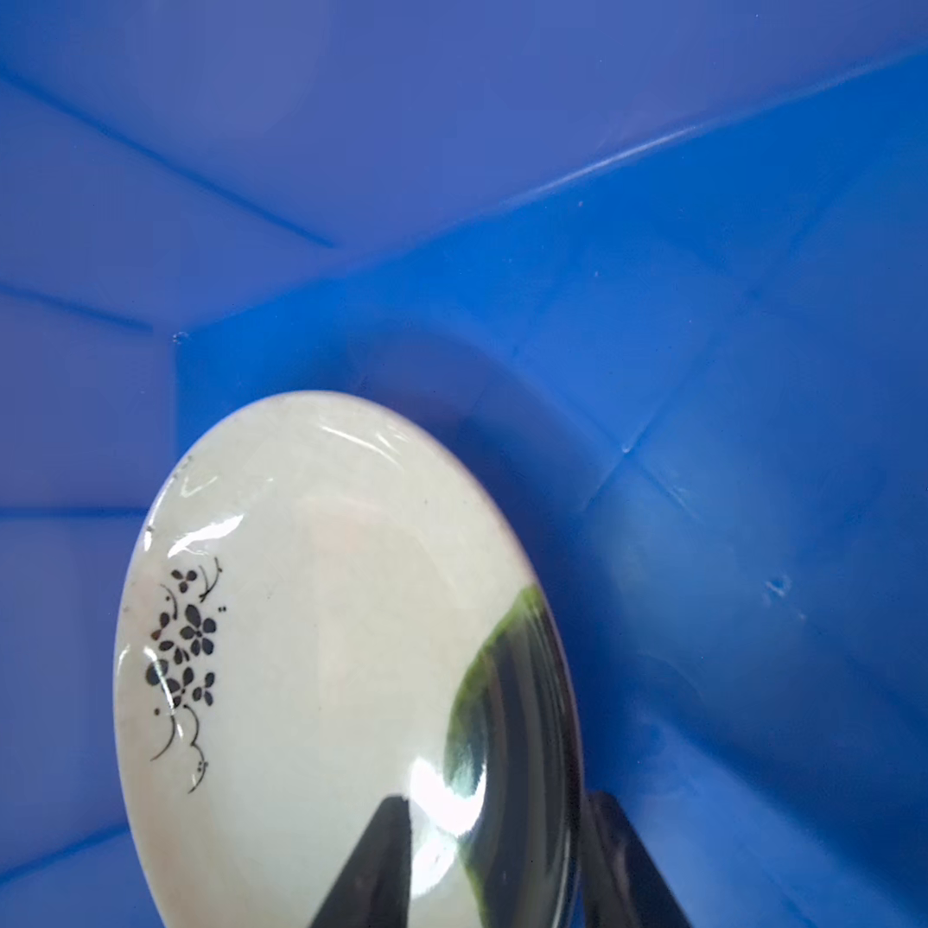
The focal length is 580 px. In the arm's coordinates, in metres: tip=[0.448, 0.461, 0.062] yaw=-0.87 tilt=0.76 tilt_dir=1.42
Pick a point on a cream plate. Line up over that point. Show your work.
Cream plate: at (343, 664)
Going straight down, the gripper lands at: (535, 789)
Gap right in the image ≈ -0.058 m
Gap up in the image ≈ 0.015 m
Image right, in the arm's axes = (cos(yaw), sin(yaw)) = (cos(-0.87), sin(-0.87)) = (0.645, -0.764)
Image up, in the arm's axes = (-sin(yaw), cos(yaw)) = (0.764, 0.645)
Move = gap right × image right + gap up × image up = -0.058 × (0.645, -0.764) + 0.015 × (0.764, 0.645) = (-0.026, 0.054) m
New position = tip + move = (0.448, 0.461) + (-0.026, 0.054) = (0.422, 0.515) m
Distance to move = √((-0.026)² + 0.054²) = 0.060 m
Lined up before moving (within 0.02 m)? 0.060 ≥ 0.02, so no
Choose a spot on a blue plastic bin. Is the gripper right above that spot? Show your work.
Blue plastic bin: at (861, 372)
Going straight down, the gripper lands at: (535, 789)
Gap right in the image ≈ 0.055 m
Gap up in the image ≈ 0.069 m
Image right, in the arm's axes = (cos(yaw), sin(yaw)) = (cos(-0.87), sin(-0.87)) = (0.645, -0.764)
Image up, in the arm's axes = (-sin(yaw), cos(yaw)) = (0.764, 0.645)
Move = gap right × image right + gap up × image up = 0.055 × (0.645, -0.764) + 0.069 × (0.764, 0.645) = (0.088, 0.002) m
New position = tip + move = (0.448, 0.461) + (0.088, 0.002) = (0.536, 0.463) m
Distance to move = √(0.088² + 0.002²) = 0.088 m
Lined up (within 0.02 m)? 0.088 ≥ 0.02, so no
